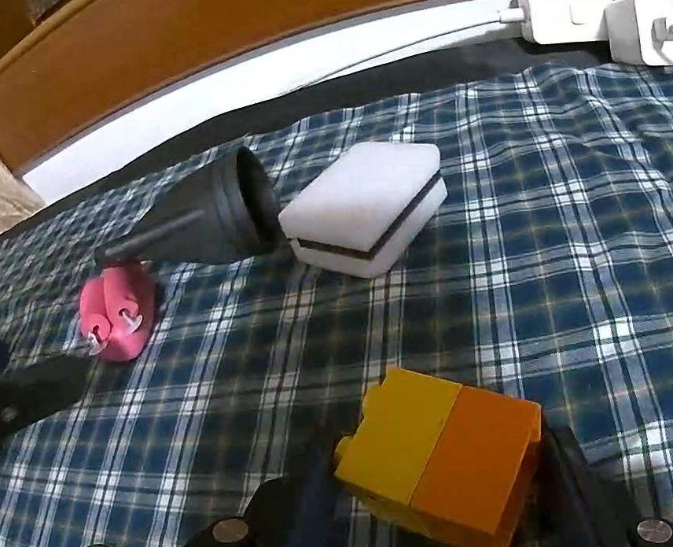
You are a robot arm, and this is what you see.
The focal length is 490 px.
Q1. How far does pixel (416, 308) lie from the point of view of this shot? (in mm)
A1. 169 millimeters

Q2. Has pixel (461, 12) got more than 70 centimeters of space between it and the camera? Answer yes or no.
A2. No

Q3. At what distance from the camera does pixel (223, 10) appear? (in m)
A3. 0.319 meters

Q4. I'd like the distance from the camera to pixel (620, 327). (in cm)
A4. 13.0 centimeters

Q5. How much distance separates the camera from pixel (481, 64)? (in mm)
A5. 295 millimeters

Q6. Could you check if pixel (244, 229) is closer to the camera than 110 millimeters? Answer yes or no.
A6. No

